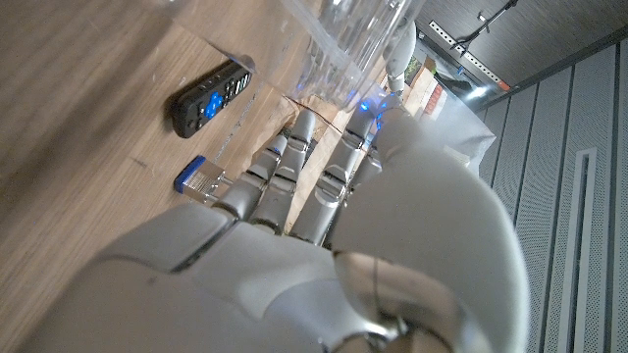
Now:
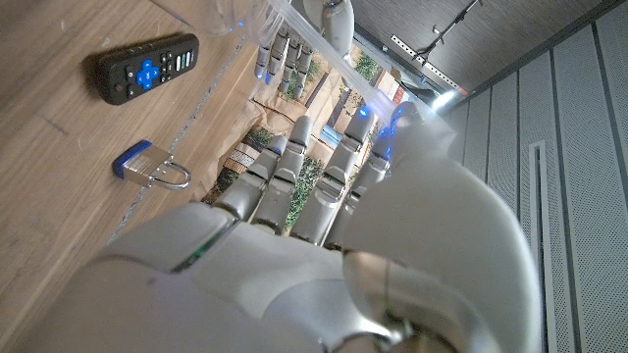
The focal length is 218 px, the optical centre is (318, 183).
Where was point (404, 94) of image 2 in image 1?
[443, 92]
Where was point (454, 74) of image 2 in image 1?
[497, 66]
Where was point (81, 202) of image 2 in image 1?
[149, 218]
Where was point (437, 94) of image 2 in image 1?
[473, 87]
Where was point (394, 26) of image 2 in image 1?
[435, 12]
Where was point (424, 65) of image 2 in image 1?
[463, 55]
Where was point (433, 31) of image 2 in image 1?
[478, 18]
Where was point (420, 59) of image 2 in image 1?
[459, 48]
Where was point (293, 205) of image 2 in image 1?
hidden
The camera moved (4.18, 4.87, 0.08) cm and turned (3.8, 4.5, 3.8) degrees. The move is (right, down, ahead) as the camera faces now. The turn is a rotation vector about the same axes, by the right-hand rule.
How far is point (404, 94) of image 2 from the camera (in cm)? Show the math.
In image 1: (443, 92)
Lens distortion: small, but non-square pixels can throw off triangulation
Depth ~ 99.4 cm
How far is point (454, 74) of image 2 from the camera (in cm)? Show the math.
In image 1: (497, 66)
Lens distortion: small, but non-square pixels can throw off triangulation
Depth ~ 194.6 cm
